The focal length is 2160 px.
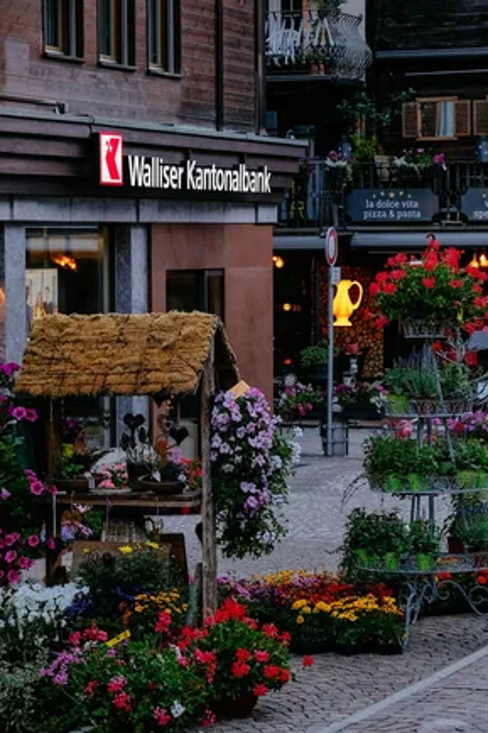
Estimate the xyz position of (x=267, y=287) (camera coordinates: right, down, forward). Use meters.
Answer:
(0.34, -1.12, 30.69)

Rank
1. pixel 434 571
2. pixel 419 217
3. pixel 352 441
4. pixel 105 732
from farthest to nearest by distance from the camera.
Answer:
pixel 419 217, pixel 352 441, pixel 434 571, pixel 105 732

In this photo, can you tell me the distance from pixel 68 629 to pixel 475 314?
4478mm

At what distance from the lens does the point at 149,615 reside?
14.1 meters

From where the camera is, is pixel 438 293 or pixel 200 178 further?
pixel 200 178

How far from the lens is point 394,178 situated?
4163 centimetres

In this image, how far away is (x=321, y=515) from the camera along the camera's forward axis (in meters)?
24.0

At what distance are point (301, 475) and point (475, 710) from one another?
14926mm

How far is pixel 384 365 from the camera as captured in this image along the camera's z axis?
43177 mm

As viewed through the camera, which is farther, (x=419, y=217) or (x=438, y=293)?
(x=419, y=217)

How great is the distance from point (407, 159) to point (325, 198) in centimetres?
180

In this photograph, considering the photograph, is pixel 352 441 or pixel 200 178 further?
pixel 352 441

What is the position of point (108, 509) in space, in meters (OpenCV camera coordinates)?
(-0.96, 1.02, 15.37)

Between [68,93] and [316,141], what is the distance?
19765mm

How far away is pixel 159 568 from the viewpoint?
573 inches

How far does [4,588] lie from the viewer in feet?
46.6

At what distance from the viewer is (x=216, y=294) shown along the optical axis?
29.2 m

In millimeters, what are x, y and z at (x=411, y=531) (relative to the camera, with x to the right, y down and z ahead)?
(1244, 1225, 16111)

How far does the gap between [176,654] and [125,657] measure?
13.6 inches

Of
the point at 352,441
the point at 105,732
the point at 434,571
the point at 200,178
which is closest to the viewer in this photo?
the point at 105,732

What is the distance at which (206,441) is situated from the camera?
577 inches

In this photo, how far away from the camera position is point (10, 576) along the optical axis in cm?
1428

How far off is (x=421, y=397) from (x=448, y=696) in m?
3.28
